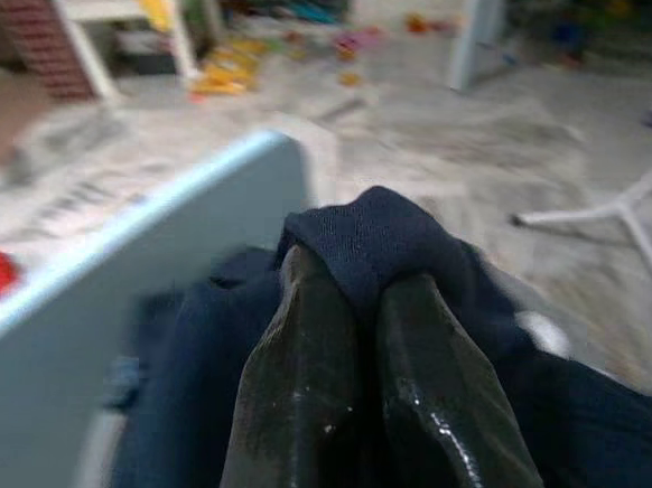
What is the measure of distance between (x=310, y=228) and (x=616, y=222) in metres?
1.276

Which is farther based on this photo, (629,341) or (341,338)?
(629,341)

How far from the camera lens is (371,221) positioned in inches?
3.34

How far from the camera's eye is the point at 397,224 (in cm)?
8.4

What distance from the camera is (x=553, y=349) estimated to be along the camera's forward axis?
0.917ft

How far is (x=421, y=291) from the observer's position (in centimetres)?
7.2

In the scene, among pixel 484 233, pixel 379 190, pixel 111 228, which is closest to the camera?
pixel 379 190

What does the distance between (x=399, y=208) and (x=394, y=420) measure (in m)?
0.044

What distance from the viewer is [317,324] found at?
6.6cm

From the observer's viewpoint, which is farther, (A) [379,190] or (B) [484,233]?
(B) [484,233]

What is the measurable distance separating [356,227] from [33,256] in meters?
1.369

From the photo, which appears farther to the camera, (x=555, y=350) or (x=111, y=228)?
(x=111, y=228)

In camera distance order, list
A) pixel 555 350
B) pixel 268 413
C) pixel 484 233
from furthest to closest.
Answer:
pixel 484 233 > pixel 555 350 > pixel 268 413

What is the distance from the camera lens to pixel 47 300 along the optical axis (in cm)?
30.5

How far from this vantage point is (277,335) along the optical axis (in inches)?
2.58

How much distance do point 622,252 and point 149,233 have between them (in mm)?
1099

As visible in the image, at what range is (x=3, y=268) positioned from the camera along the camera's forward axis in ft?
3.439

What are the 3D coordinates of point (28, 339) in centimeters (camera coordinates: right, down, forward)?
(-20.2, 6.5, 30.3)

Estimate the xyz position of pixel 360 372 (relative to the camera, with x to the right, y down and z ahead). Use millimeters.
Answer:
(5, 18, 63)

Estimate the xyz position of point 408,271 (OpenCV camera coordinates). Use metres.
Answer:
(0.014, 0.005, 0.078)

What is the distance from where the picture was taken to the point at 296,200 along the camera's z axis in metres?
0.465

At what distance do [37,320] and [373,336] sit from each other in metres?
0.312

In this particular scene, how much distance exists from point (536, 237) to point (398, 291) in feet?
3.797
